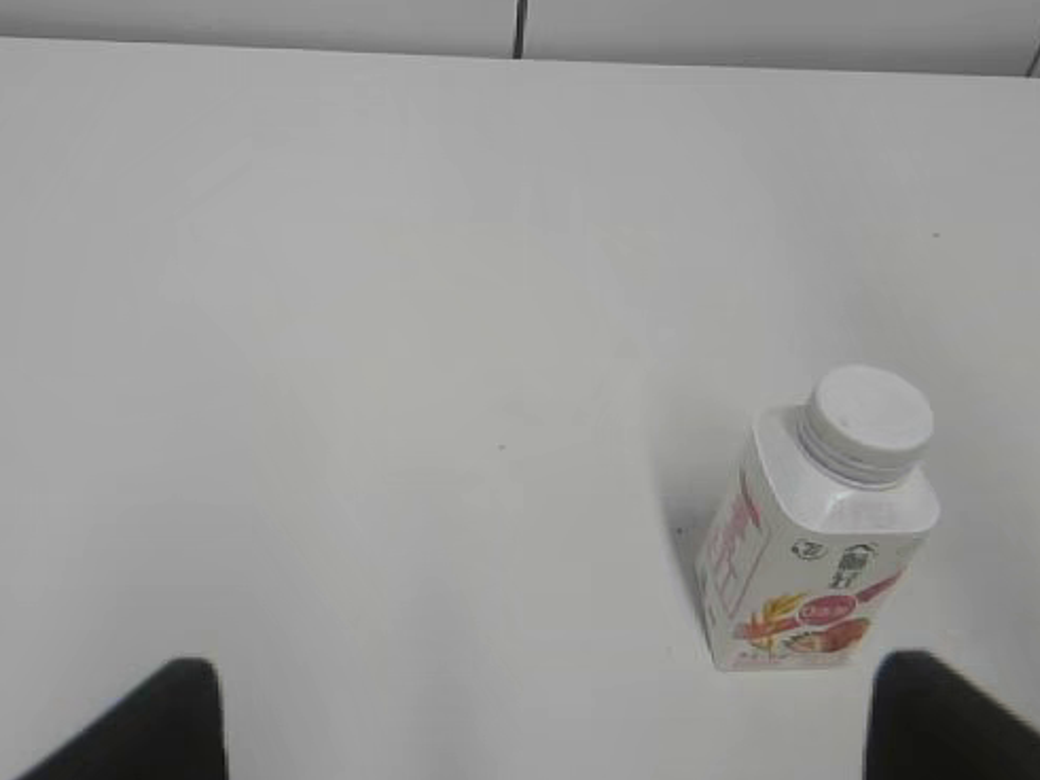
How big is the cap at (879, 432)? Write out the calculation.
True size ≈ 3.8 cm
Edge pixels: (813, 394), (920, 455)
Size in the image = √((920 - 813)² + (455 - 394)²) = 123 px
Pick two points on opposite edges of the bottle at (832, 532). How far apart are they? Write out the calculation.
True size ≈ 6.3 cm
Edge pixels: (731, 489), (904, 563)
Size in the image = √((904 - 731)² + (563 - 489)²) = 188 px
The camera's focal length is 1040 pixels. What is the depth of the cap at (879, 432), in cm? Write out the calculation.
Distance = focal length × true size / size in the image = 1040 × 3.8 / 123 = 32.1 cm
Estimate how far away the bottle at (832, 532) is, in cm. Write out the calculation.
Distance = focal length × true size / size in the image = 1040 × 6.3 / 188 = 34.9 cm
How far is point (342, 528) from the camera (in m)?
0.436
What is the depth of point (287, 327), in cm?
51.5
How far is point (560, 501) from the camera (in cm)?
45.8
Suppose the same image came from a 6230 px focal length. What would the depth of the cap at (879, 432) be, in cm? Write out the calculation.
Distance = focal length × true size / size in the image = 6230 × 3.8 / 123 = 192.5 cm
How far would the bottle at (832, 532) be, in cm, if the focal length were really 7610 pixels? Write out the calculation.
Distance = focal length × true size / size in the image = 7610 × 6.3 / 188 = 255.0 cm
